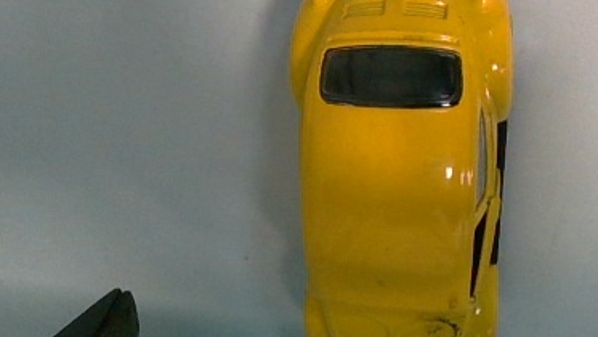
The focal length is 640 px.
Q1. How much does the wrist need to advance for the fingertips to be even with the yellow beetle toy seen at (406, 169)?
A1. 1.8 cm

